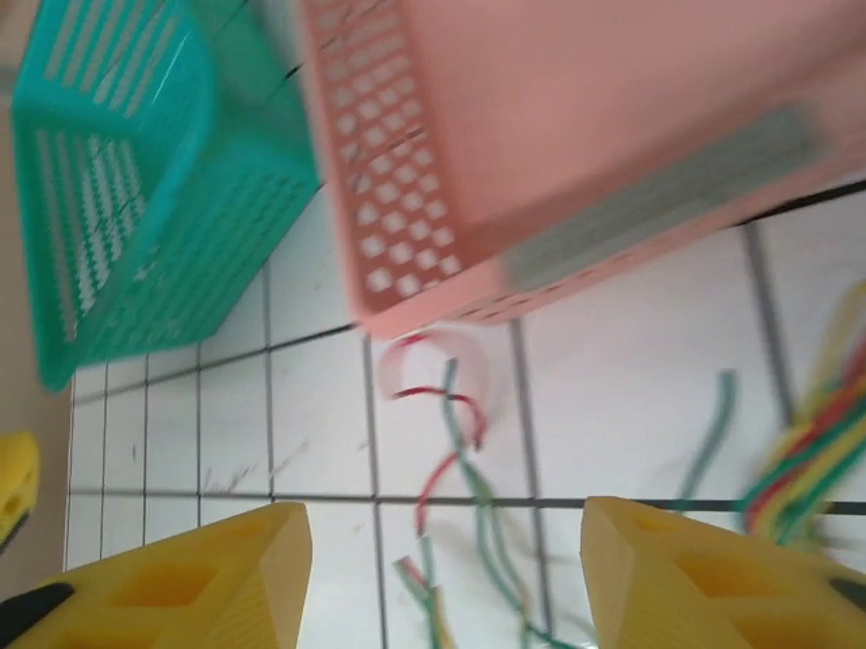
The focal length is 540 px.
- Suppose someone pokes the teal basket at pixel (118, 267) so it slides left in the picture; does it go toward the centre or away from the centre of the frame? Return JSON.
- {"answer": "away from the centre"}
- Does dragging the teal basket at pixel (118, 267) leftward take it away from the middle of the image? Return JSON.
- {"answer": "yes"}
